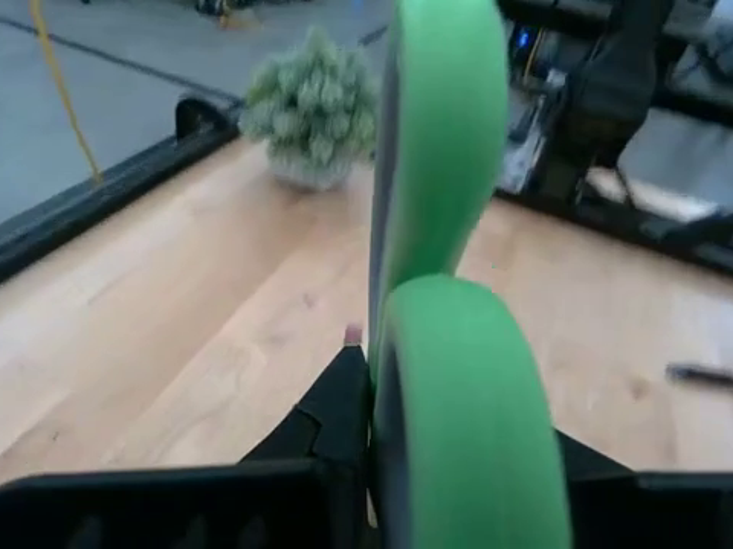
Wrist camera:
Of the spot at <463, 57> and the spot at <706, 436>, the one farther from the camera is the spot at <706, 436>.
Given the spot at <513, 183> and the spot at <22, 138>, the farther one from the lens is the spot at <22, 138>.
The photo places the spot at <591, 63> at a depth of 477 mm.
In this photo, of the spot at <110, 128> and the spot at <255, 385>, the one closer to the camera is the spot at <255, 385>.
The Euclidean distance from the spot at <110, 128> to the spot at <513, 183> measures 2220 mm.
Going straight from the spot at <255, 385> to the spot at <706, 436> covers 325 mm.
